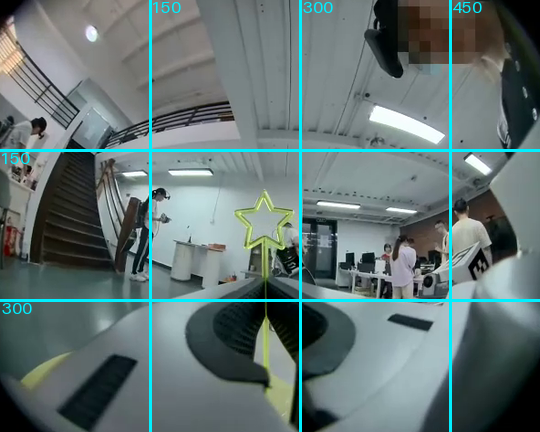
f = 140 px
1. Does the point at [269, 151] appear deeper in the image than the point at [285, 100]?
yes
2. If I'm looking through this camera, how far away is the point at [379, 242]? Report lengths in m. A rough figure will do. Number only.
4.3
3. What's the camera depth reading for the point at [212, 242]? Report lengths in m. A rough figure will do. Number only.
2.7
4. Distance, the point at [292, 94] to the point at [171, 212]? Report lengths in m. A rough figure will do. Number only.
3.5
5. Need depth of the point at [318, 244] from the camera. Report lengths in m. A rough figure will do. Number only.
4.6
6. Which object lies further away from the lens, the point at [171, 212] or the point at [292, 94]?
point at [171, 212]
